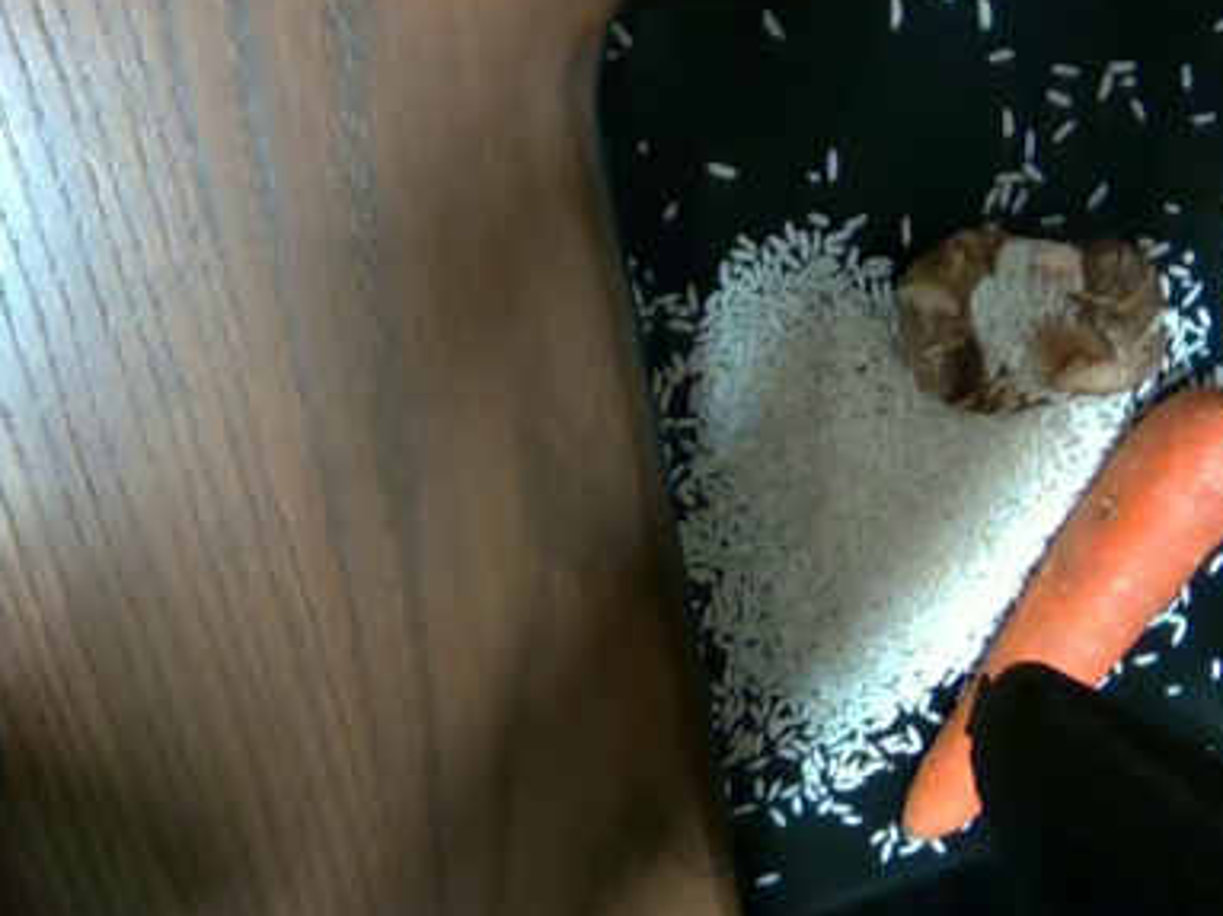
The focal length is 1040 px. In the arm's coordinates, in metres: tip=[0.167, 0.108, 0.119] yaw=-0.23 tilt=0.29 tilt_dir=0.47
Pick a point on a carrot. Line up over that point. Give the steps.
Carrot: pixel (1170, 496)
Going straight down, the gripper lands at: (342, 352)
Error right in the picture ≈ 0.188 m
Error up in the picture ≈ -0.035 m
Picture right, in the arm's axes = (cos(yaw), sin(yaw)) = (cos(-0.23), sin(-0.23)) = (0.974, -0.228)
Picture up, in the arm's axes = (-sin(yaw), cos(yaw)) = (0.228, 0.974)
Move = error right * picture right + error up * picture up = 0.188 * (0.974, -0.228) + (-0.035) * (0.228, 0.974) = (0.175, -0.077) m
Target = tip + move = (0.167, 0.108) + (0.175, -0.077) = (0.342, 0.031) m
Distance to move = sqrt(0.175^2 + (-0.077)^2) = 0.191 m
Lined up to begin with (within 0.02 m)? 0.191 >= 0.02, so no
